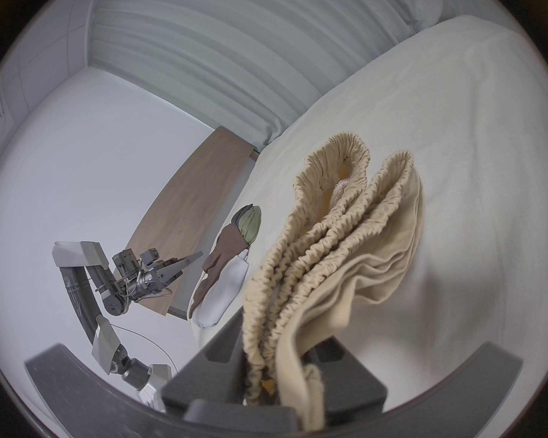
What is the distance between the camera and the spot at pixel <159, 251> (inches)? Leave out the unit.
31.4
Estimate the distance from the camera to the spot at pixel <170, 115>. (Unit: inches) Leave out the unit.
42.8
Of the spot at pixel <142, 153> and the spot at pixel <243, 132>, which is a longer way from the camera?
spot at pixel <243, 132>
How distant is the spot at pixel <159, 251> from the spot at pixel <232, 202> (inches)? Leave out the unit.
23.8
Please give distance of the spot at pixel <243, 132> from the spot at pixel <170, 115>. (Unit: inches) Leave out the unit.
27.9
what is distance of the spot at pixel <232, 202> to the camera
(Unit: inches) Leave out the unit.
45.7
Which of the spot at pixel <141, 241> and the spot at pixel <359, 103> is at the front, depth-wise?
spot at pixel <359, 103>
distance from the spot at pixel <141, 241> to the spot at pixel <359, 103> (inches)? Leave out the unit.
49.1
